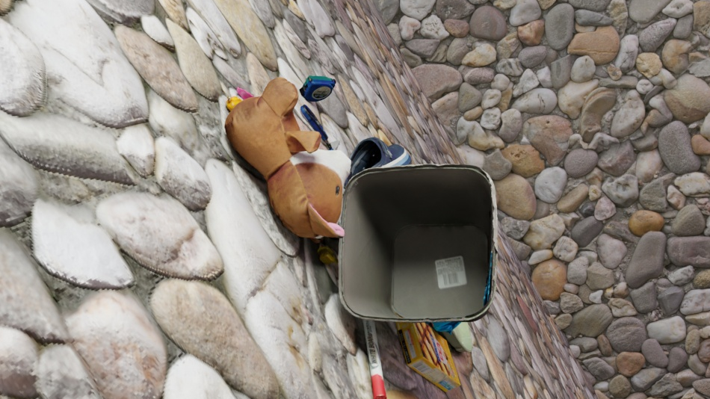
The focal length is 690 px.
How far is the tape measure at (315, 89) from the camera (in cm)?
122.0
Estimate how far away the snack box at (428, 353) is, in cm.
108.6
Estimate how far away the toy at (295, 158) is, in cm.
84.1
